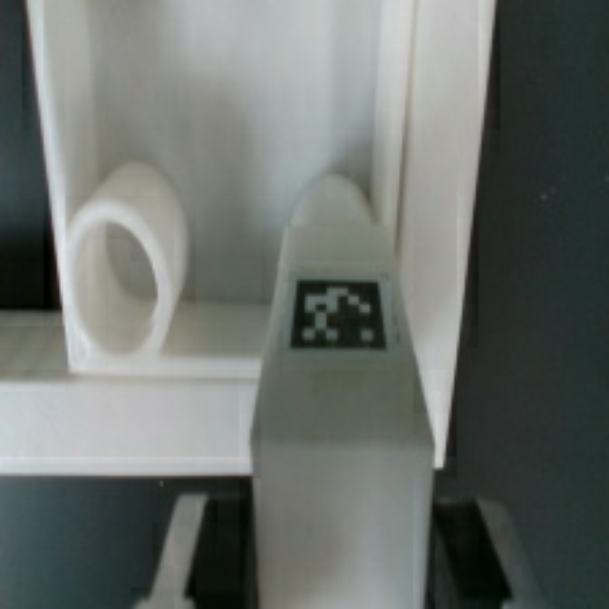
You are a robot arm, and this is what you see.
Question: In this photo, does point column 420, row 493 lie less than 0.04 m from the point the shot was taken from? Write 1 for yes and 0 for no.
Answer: 0

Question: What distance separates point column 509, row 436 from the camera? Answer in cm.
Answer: 18.3 cm.

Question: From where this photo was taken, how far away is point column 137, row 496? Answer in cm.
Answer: 18.6 cm.

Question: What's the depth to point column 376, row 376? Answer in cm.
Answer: 7.7 cm.

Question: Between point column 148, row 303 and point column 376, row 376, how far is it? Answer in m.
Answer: 0.110 m.

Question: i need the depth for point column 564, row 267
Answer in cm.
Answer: 16.5 cm.

